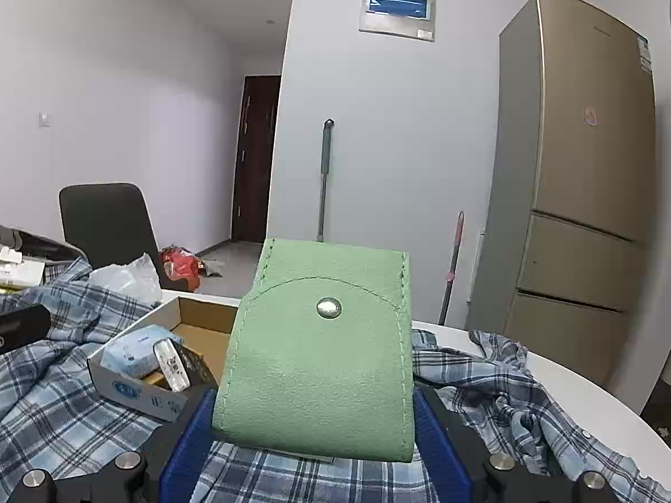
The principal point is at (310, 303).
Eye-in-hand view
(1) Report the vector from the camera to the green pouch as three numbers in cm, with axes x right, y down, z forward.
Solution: (0.0, 2.9, 12.2)
